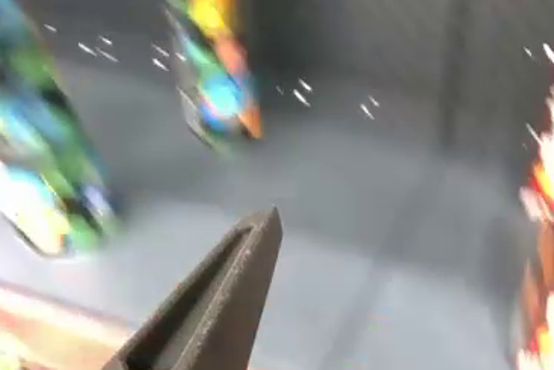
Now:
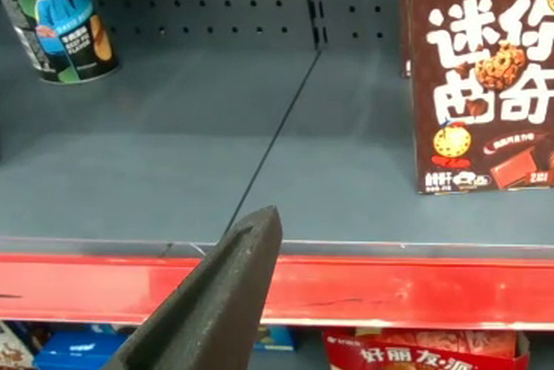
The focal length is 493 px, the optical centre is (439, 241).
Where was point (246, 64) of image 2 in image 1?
[372, 150]
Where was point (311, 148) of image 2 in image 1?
[419, 279]
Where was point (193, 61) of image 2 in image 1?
[324, 135]
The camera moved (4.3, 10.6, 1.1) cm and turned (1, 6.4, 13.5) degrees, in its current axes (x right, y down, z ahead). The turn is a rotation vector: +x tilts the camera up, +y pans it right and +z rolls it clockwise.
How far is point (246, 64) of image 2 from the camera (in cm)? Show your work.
Same point in image 1: (372, 150)
Lens distortion: small
Without the rotation = (372, 150) rotated by (-1, -6.4, -13.5) degrees = (297, 182)
Parallax in y = 182 - 64 = 118 px
Pixels from centre = 182 - 241 = -59 px
Depth = (focal length * move down - pixels from centre * move ahead) / parallax = (493 * 10.6 - (-59) * 1.1) / 118 = (5225.8 - (-64.9)) / 118 = 5290.7 / 118 = 44.8 cm
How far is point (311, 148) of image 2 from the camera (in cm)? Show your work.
Same point in image 1: (419, 279)
Lens distortion: small
Without the rotation = (419, 279) rotated by (-1, -6.4, -13.5) degrees = (374, 298)
Parallax in y = 298 - 148 = 150 px
Pixels from centre = 298 - 241 = 57 px
Depth = (focal length * move down - pixels from centre * move ahead) / parallax = (493 * 10.6 - 57 * 1.1) / 150 = (5225.8 - 62.7) / 150 = 5163.1 / 150 = 34.4 cm
